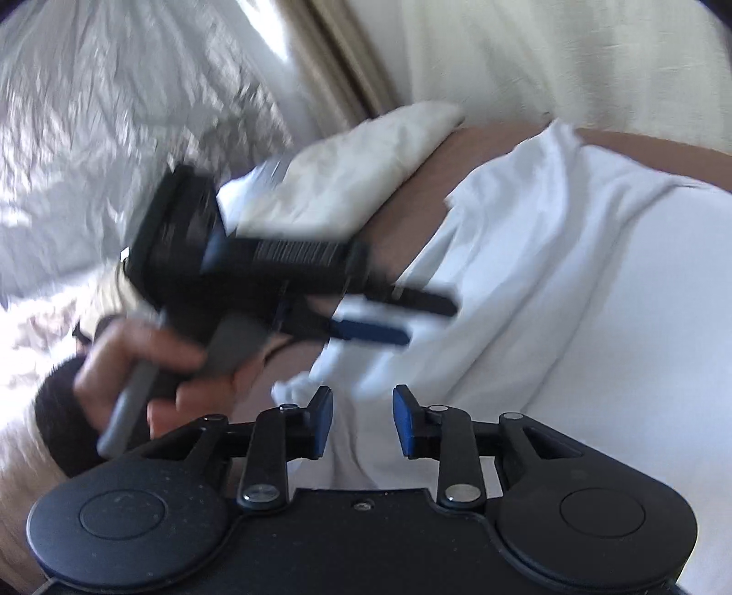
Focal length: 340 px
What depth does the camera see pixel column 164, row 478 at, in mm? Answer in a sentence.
The distance from the camera to pixel column 164, row 478 is 55 mm.
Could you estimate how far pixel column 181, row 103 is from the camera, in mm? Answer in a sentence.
The estimated depth of pixel column 181, row 103 from the camera is 802 mm.
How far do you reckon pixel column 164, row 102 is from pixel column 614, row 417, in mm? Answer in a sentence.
The direct distance between pixel column 164, row 102 and pixel column 614, row 417 works out to 1212 mm.
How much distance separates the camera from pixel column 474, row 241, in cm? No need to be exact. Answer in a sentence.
The range from the camera to pixel column 474, row 241 is 30 cm.
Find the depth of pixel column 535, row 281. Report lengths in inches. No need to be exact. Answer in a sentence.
Pixel column 535, row 281 lies at roughly 10 in from the camera.
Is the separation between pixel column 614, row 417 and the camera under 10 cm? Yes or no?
no
